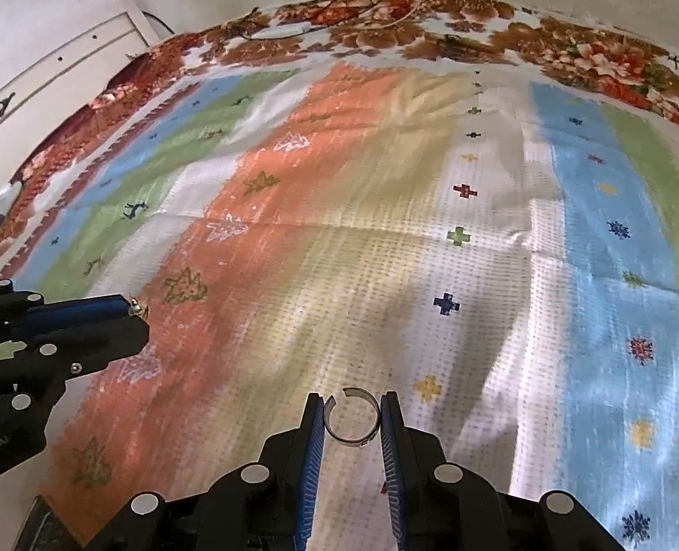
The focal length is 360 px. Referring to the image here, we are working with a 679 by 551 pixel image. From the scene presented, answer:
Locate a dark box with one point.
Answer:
(38, 548)

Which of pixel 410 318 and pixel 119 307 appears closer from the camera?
pixel 119 307

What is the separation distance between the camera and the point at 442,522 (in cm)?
6.1

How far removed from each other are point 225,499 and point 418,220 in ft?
0.78

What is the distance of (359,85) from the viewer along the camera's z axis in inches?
18.48

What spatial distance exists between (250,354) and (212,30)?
3.455 ft

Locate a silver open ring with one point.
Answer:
(352, 419)

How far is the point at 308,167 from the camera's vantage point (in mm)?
346

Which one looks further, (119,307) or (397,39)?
(397,39)

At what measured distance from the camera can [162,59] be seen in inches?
31.47

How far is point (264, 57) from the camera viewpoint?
2.232ft

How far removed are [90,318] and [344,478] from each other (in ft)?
0.47

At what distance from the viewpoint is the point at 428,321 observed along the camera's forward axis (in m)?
0.21

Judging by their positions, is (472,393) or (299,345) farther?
(299,345)

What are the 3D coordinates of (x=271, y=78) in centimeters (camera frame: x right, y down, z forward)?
(-12.1, -34.9, 56.3)

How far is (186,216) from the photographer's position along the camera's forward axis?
1.077ft

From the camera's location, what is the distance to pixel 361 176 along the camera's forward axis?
12.63 inches

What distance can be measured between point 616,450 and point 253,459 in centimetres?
20.5

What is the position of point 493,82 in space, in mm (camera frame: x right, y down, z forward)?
(221, -295, 451)
